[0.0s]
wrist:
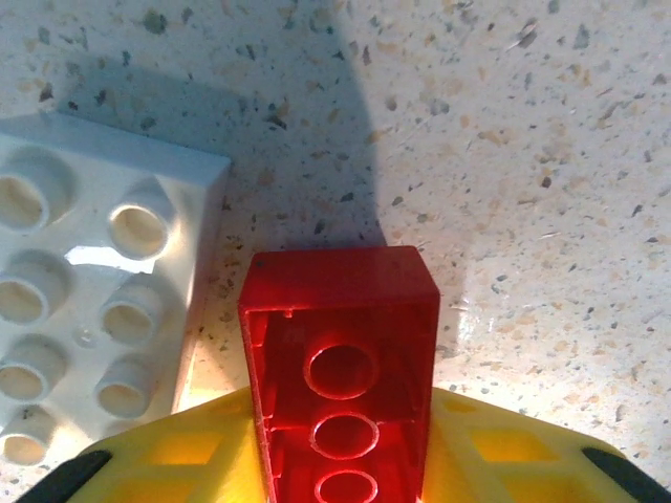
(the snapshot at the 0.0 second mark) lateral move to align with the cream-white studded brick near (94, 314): left: 4 cm
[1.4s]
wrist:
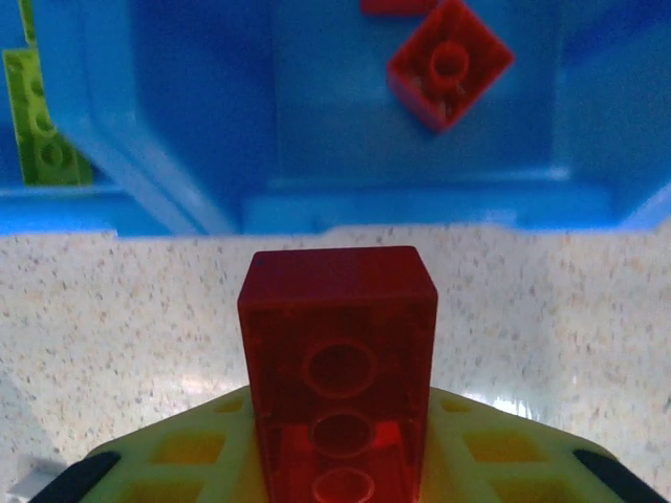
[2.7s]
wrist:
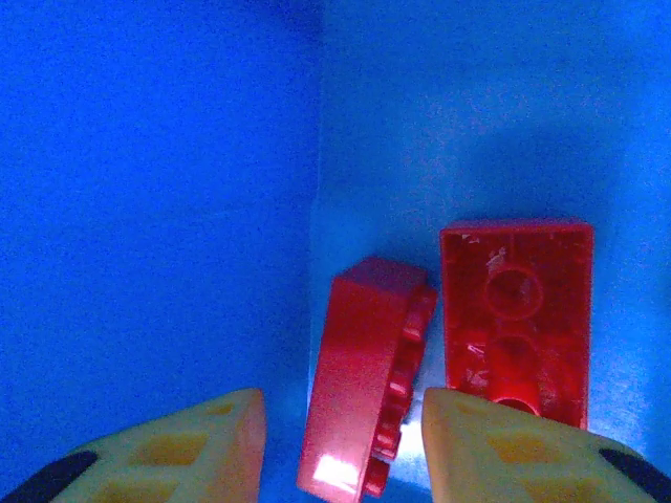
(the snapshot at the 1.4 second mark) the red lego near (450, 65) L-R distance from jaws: right: 4 cm
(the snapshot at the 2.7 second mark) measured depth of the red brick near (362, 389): 11 cm
